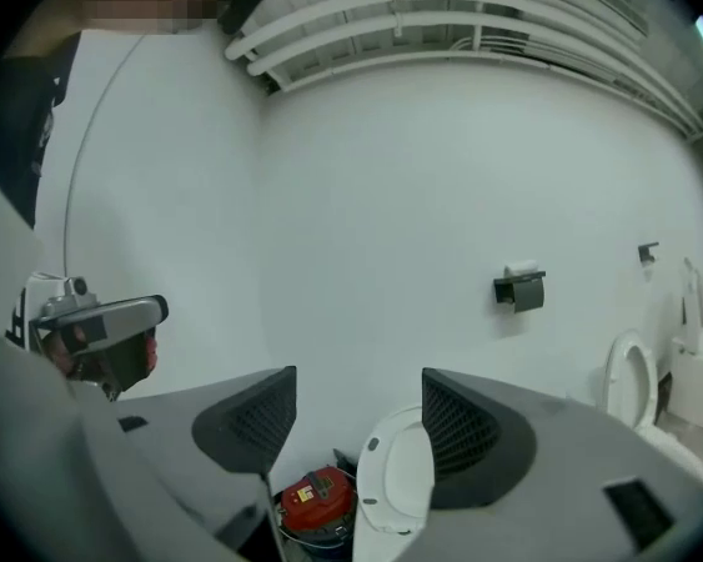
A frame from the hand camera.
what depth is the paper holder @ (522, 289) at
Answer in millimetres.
The camera is 534 mm from the paper holder @ (522, 289).
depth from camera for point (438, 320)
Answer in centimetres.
Estimated at 71.1 cm.
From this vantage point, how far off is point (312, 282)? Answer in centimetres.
Depth: 87.0 cm.
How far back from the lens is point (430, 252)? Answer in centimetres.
The depth is 74.1 cm.
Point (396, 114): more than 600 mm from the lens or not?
Yes.
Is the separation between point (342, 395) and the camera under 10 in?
No.
